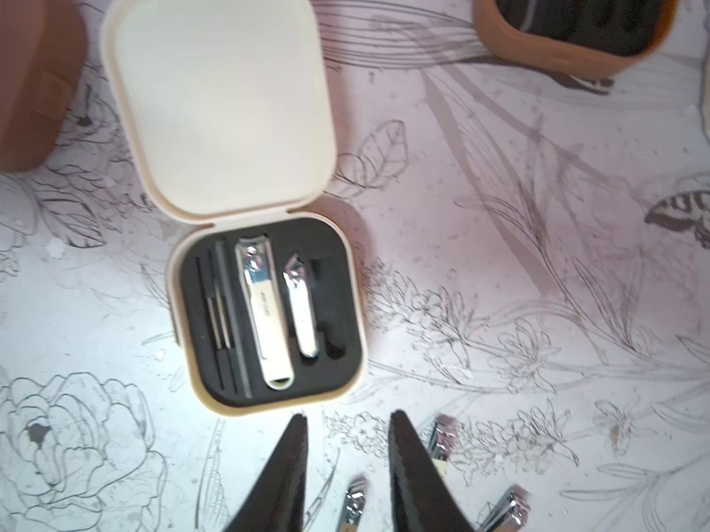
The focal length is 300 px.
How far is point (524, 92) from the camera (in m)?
0.183
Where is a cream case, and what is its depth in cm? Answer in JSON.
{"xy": [215, 67], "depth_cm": 16.6}
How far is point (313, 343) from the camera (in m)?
0.179
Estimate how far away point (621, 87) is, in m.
0.184
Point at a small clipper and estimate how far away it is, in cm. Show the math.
Location: (254, 250)
Opposite edges: (251, 238), (279, 389)
Size in pixels = √((279 − 251)² + (389 − 238)²) = 154 px
True size ≈ 8.7 cm
Distance = focal length × true size / size in pixels = 300 × 8.7 / 154 = 16.9 cm
